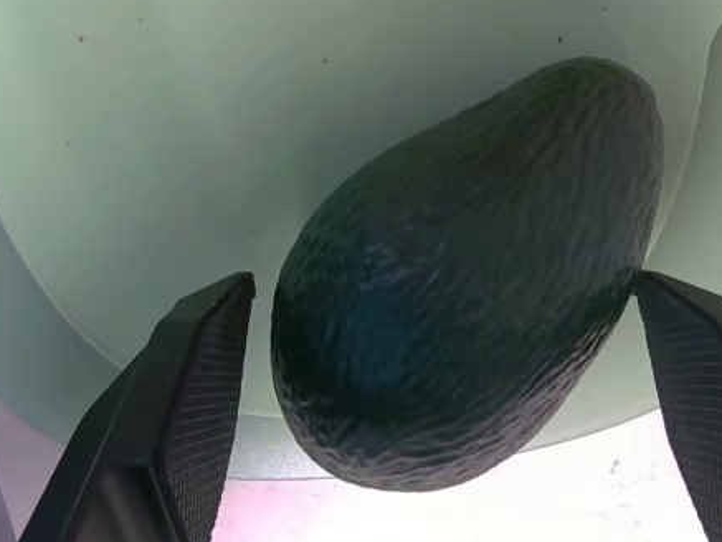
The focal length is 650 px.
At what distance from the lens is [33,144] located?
143 millimetres

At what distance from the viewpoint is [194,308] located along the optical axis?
0.109 meters

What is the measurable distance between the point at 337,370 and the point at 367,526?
7.5 centimetres

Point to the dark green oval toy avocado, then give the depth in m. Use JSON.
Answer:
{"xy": [466, 273], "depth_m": 0.100}

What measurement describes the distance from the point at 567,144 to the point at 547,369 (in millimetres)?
38

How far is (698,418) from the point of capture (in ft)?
0.324

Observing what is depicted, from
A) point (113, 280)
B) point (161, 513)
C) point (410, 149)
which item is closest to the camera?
point (161, 513)

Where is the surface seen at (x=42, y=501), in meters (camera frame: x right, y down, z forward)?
(-0.036, 0.026, 0.076)

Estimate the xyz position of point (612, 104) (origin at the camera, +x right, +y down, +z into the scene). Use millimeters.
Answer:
(45, -30, 114)

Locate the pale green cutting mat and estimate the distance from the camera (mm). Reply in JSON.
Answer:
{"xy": [283, 42], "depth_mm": 136}

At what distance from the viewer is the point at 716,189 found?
0.443ft

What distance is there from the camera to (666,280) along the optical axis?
11.5 cm

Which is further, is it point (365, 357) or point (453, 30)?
point (453, 30)

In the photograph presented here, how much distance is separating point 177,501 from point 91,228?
0.082 metres

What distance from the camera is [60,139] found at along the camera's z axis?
14.3 centimetres

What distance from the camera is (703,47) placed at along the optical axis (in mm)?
130

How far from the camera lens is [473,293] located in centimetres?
10.0

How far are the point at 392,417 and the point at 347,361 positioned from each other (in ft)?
0.037
